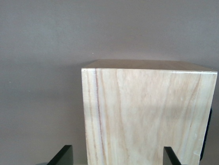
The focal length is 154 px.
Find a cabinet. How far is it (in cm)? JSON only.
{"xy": [150, 127], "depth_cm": 32.4}
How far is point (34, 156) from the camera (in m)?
0.602
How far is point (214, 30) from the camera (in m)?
0.457
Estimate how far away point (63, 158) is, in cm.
12.9
